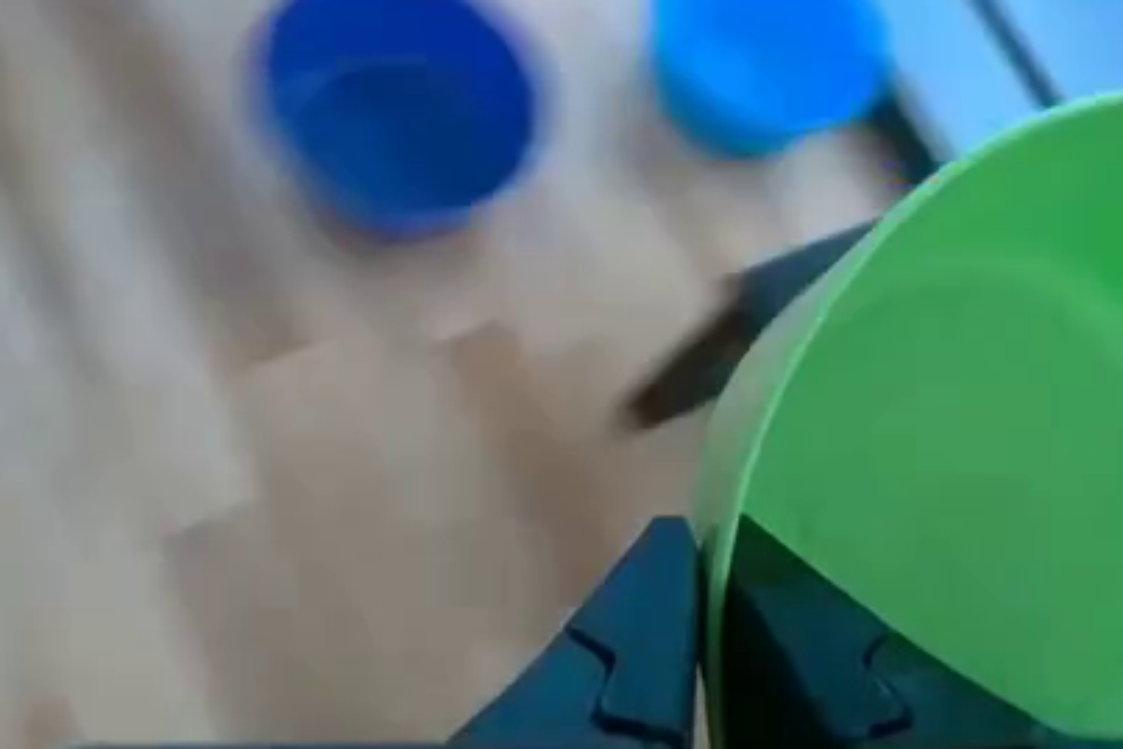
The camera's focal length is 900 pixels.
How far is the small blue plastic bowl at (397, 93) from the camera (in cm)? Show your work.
Physical size ≈ 10.8 cm
Opposite edges: (292, 158), (503, 31)
Size in pixels = sqrt((503 - 292)^2 + (158 - 31)^2) = 246 px
Depth = focal length * physical size / size in pixels = 900 * 10.8 / 246 = 39.5 cm
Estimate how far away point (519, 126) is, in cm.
39.7
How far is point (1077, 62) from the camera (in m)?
0.582
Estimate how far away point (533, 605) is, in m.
0.367
